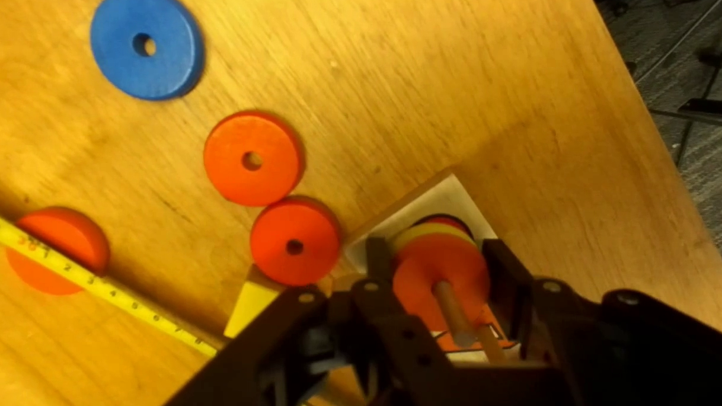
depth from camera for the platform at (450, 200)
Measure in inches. 6.6 inches
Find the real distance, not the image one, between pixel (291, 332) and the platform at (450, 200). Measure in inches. 3.5 inches
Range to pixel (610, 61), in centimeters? 16.4 centimeters
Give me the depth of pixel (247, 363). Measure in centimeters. 9.3 centimeters
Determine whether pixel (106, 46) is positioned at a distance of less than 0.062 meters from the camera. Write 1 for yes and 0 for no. 0
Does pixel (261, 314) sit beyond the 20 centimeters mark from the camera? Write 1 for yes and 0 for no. 0
